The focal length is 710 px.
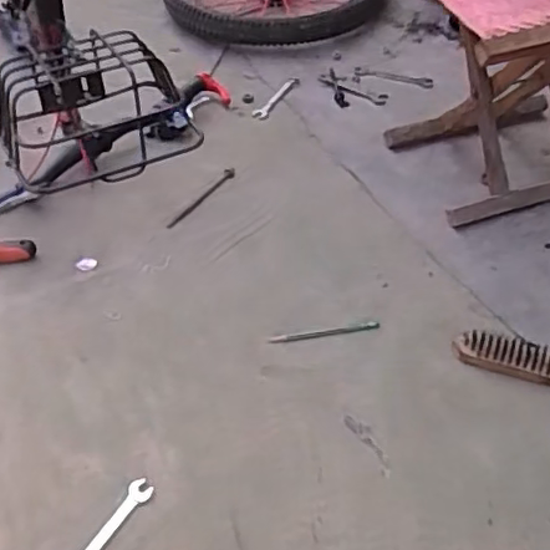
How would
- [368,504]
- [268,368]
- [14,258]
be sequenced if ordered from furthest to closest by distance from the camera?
[14,258] > [268,368] > [368,504]

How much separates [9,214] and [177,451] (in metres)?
0.52

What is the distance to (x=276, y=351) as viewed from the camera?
93.9 cm

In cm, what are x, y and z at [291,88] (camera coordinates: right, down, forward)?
(3.2, -35.2, 135.8)

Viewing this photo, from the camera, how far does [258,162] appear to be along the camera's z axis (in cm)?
120.9

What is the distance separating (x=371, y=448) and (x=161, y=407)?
0.862ft

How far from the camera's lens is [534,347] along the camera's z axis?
889 millimetres

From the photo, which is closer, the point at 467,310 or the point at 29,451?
the point at 29,451

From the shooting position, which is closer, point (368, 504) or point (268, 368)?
point (368, 504)

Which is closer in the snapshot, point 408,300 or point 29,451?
point 29,451

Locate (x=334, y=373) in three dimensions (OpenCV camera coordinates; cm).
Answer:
(7.6, 12.7, 90.6)

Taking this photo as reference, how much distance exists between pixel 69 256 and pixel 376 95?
0.65 meters

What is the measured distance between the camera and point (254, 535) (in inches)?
29.85

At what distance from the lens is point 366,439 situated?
83.9 cm

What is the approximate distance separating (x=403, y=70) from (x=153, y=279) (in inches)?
26.94

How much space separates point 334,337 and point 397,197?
0.30m

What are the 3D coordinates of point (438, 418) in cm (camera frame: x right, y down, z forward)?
(19.8, 17.4, 85.4)

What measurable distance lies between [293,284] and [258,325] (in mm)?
89

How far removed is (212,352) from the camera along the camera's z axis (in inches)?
36.74

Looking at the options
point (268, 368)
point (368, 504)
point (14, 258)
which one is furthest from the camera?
point (14, 258)

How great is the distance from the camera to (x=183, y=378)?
908 mm

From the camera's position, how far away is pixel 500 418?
85.1cm

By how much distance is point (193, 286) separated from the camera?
1.03 metres
